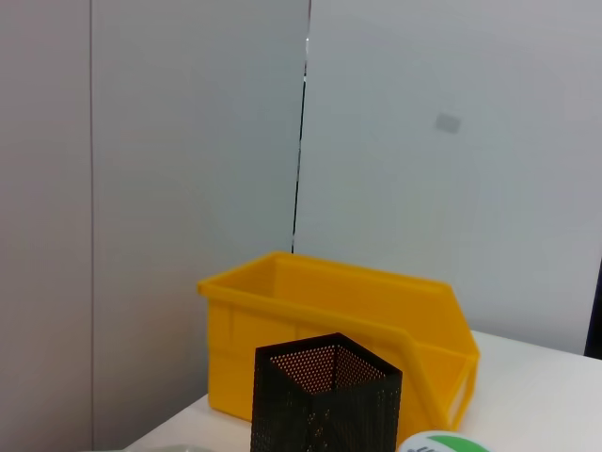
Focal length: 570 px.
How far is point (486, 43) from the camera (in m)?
0.699
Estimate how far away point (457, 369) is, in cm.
50.1
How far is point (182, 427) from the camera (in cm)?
47.9
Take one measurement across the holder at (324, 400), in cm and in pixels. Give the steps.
True size ≈ 9.6 cm
Edge pixels: (253, 392), (401, 392)
Size in the image = 401 - 253 = 148 px
